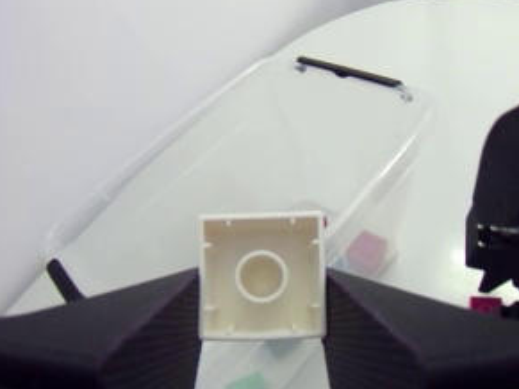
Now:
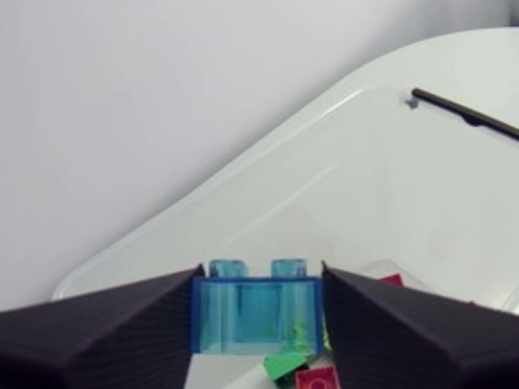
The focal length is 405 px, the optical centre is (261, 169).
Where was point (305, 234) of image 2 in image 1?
[221, 182]
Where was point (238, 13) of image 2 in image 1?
[167, 13]
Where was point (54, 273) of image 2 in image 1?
[35, 253]
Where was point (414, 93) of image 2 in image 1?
[300, 60]
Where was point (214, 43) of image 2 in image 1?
[150, 41]
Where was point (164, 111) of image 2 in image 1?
[113, 103]
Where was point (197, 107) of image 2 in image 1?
[140, 97]
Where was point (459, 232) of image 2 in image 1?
[353, 166]
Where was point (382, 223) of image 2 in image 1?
[296, 169]
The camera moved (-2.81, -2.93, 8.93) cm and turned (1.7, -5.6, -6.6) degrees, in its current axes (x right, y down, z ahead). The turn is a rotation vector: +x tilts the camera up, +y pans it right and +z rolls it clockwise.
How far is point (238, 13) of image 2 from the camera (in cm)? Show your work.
In image 1: (167, 13)
Lens distortion: too large to triangulate
Depth by eye ~ 50.5 cm
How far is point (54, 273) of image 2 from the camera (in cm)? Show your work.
In image 1: (35, 253)
Lens distortion: too large to triangulate
Depth by eye ~ 44.6 cm
